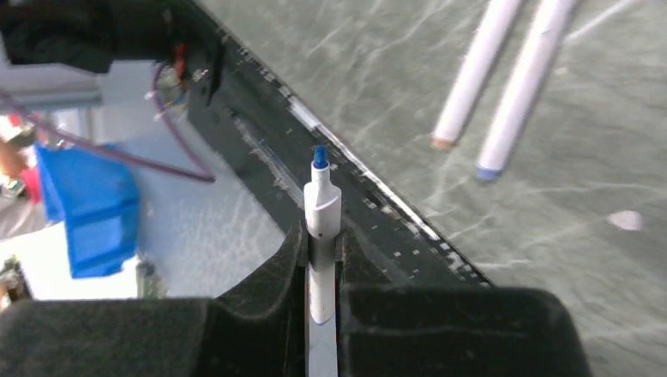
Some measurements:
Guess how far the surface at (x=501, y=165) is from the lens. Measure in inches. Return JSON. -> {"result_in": 7.1}
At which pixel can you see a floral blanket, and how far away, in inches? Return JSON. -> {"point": null, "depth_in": null}
